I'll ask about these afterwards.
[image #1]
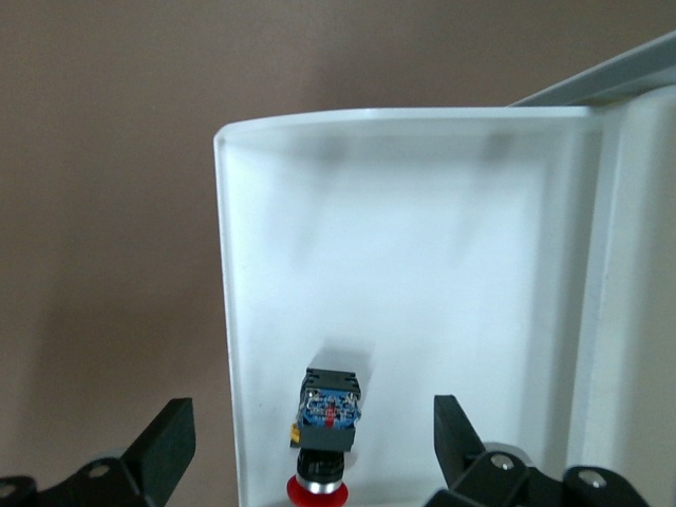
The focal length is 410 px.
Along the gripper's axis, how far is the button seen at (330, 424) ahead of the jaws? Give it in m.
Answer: Around 0.072 metres
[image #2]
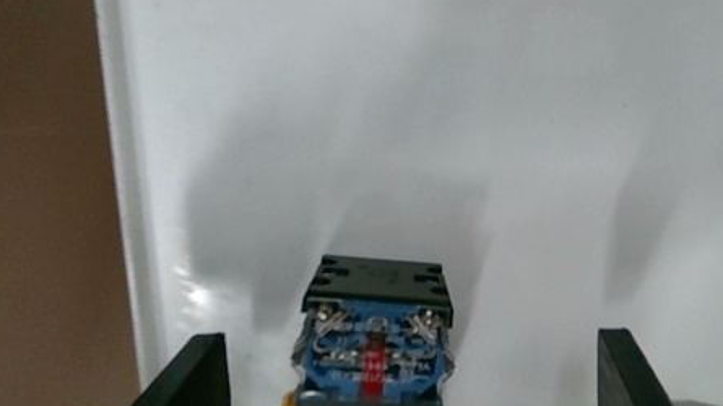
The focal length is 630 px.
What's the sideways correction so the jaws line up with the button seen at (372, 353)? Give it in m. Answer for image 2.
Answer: 0.008 metres to the left
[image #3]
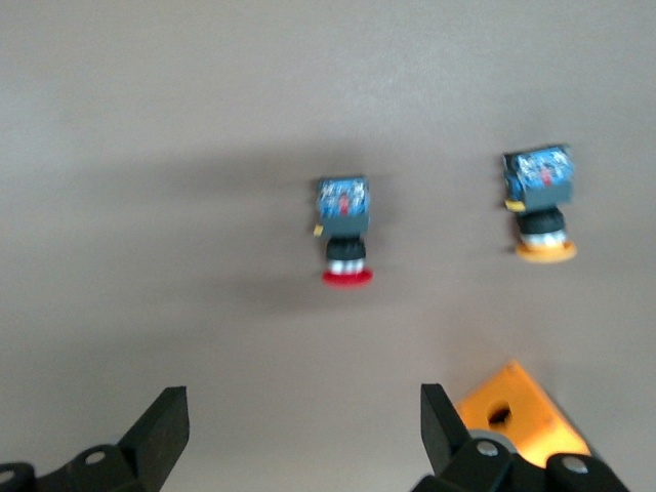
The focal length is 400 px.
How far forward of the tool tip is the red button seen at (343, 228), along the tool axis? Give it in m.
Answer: Around 0.121 metres
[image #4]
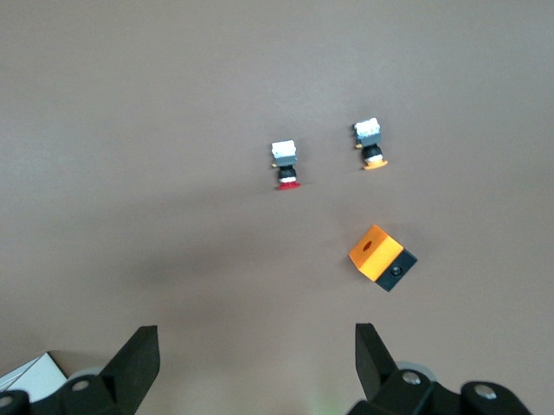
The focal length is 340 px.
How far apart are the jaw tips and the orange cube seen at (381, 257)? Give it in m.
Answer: Around 0.394 metres
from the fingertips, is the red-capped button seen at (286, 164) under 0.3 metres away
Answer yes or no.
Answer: No
